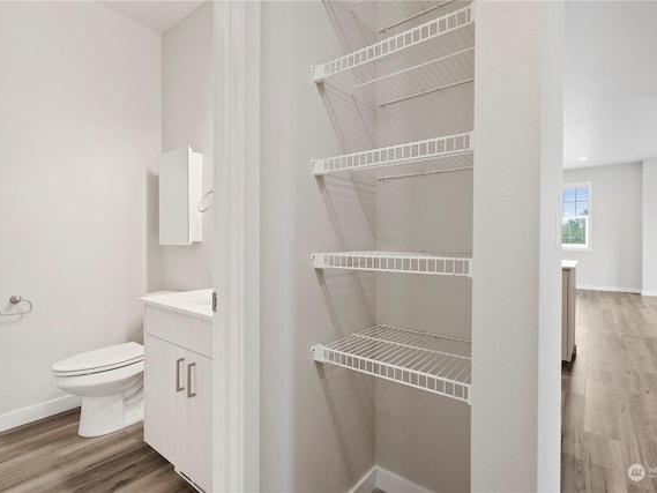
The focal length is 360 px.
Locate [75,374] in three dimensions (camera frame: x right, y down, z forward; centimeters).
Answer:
(-136, 69, 200)

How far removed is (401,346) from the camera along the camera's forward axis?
56.0 inches

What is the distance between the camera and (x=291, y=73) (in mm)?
1273

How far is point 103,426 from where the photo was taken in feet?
7.11

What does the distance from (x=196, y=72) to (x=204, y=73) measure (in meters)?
0.12

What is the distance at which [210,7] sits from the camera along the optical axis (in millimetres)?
2541

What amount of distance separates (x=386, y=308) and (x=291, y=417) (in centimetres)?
62

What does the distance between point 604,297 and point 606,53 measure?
531 cm

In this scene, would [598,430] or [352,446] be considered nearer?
[352,446]

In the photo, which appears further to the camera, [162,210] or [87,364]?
[162,210]

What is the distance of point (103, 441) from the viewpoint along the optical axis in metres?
2.09

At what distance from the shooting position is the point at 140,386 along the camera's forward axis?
94.4 inches

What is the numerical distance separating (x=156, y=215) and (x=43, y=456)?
1658mm

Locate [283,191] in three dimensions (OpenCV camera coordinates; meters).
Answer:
(-0.16, -0.19, 1.27)

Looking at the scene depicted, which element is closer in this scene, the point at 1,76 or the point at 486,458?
the point at 486,458

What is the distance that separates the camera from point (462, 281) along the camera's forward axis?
1383mm

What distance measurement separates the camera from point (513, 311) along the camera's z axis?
2.79 ft

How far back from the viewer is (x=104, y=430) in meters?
2.17

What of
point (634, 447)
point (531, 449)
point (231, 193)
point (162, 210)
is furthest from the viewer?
point (162, 210)

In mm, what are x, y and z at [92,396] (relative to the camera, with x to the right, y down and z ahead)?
(-1343, 858, 2119)

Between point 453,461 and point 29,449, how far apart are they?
224cm

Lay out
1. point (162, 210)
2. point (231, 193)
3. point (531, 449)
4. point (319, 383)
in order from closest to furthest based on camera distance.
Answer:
point (531, 449) → point (231, 193) → point (319, 383) → point (162, 210)

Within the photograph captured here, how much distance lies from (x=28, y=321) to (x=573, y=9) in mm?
4170
